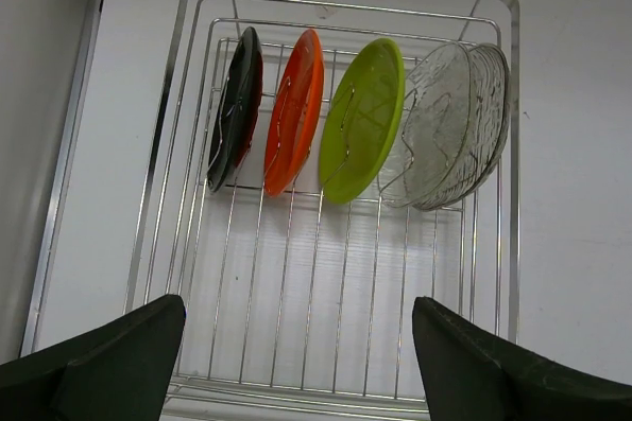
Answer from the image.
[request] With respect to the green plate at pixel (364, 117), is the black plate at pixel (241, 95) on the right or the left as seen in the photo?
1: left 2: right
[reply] 1
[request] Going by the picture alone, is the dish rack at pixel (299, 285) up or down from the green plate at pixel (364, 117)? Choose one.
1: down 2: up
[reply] 1
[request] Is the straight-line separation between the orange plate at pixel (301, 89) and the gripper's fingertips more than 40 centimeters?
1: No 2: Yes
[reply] 1
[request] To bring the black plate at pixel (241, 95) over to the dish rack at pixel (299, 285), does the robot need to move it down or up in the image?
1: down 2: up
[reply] 1
